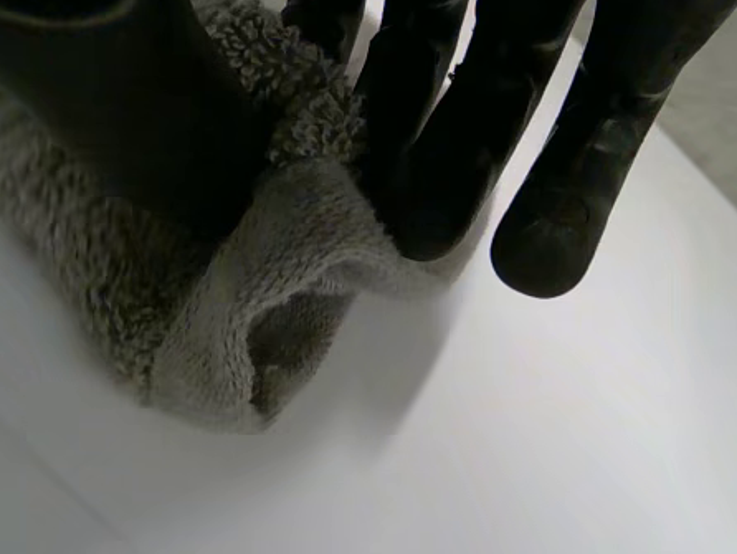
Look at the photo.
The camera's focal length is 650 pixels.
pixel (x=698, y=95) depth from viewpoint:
527 millimetres
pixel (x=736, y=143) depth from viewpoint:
533 millimetres
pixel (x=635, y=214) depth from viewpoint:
385 millimetres
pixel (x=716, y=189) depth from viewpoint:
551 millimetres
